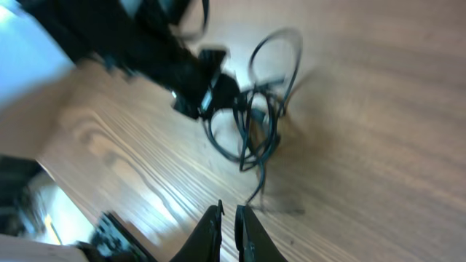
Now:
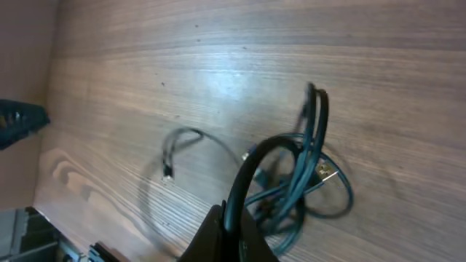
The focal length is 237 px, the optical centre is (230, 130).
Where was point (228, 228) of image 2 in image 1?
on the gripper
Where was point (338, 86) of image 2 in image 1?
[420, 118]
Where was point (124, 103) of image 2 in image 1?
hidden
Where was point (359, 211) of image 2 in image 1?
[421, 233]
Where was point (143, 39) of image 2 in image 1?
[222, 30]
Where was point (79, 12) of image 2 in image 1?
out of view
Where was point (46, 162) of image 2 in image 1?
[69, 119]
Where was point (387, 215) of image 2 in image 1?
[450, 242]
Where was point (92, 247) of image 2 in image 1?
[105, 215]
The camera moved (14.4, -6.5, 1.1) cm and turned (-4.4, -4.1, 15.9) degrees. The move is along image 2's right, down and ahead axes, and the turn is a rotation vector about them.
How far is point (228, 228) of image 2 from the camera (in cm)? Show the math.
Same point in image 1: it moves with the camera, so can't triangulate
Estimated depth ≈ 7.6 cm
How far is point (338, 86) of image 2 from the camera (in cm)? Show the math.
Same point in image 1: (420, 118)
Lens distortion: small
Without the rotation = (420, 118) rotated by (4.4, 4.1, -15.9) degrees = (439, 40)
Parallax in x = 439 − 338 = 101 px
Pixels from centre = 439 − 230 = 209 px
Depth = (focal length × move right − pixels from centre × move ahead) / parallax = (237 × 14.4 − 209 × 1.1) / 101 = (3412.8 − 229.9) / 101 = 3182.9 / 101 = 31.5 cm
